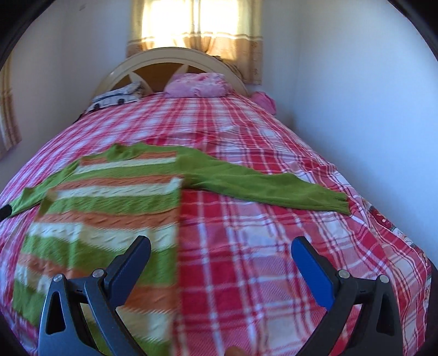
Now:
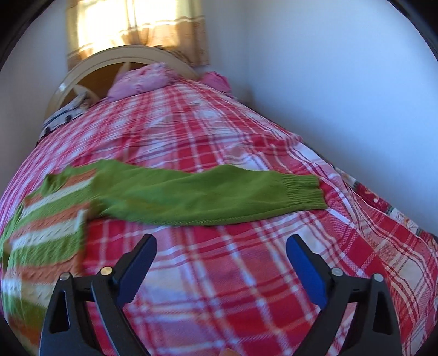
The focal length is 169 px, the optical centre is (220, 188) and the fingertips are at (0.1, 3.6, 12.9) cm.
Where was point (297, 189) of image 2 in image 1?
[333, 198]
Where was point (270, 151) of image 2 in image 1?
[316, 171]
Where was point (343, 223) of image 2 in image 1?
[360, 224]
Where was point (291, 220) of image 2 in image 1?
[329, 214]
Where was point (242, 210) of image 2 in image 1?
[302, 201]
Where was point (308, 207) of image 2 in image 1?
[339, 211]
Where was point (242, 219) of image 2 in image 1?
[301, 207]
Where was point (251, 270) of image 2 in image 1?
[309, 234]
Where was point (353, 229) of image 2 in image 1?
[366, 227]
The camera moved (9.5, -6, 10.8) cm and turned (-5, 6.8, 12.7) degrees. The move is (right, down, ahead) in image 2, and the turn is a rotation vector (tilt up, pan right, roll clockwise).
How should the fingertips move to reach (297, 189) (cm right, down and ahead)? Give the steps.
Match in image 1: (333, 198)
Lens distortion: too large to triangulate
Depth by eye ≈ 24.5 cm
Right of the camera ≈ 12.0 cm
Down from the camera ≈ 0.1 cm
From the fingertips = (right, down, depth) − fingertips = (12.0, 0.1, 24.5) − (0.1, 3.6, 12.9) = (11.9, -3.5, 11.6) cm
Between the fingers? no
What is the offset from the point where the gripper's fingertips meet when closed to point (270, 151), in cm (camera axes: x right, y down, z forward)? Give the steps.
Match in image 1: (316, 171)
Lens distortion: too large to triangulate
Depth by eye ≈ 32.9 cm
Right of the camera ≈ 10.3 cm
Down from the camera ≈ -7.7 cm
From the fingertips = (right, down, depth) − fingertips = (10.3, -7.7, 32.9) − (0.1, 3.6, 12.9) = (10.2, -11.3, 20.0) cm
Between the fingers? no
